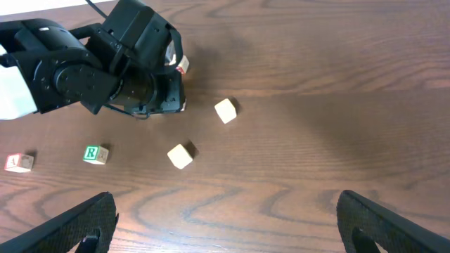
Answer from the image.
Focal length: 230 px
Query: The gripper tips — how far from the block at column 178, row 154?
Result: 32.5 centimeters
Query: What distance separates the cube at column 95, row 153 from the camera?
Result: 43.8 centimeters
Query: How far across, left or right, is the cube at column 95, row 153 from the jaws?
Result: 24.7 centimeters left
